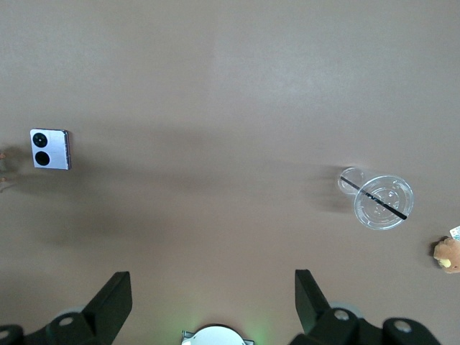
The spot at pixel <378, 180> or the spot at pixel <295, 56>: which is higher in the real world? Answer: spot at pixel <378, 180>
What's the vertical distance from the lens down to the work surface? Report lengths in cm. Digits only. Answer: 58.2
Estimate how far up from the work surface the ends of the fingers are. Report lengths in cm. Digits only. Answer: 43.9
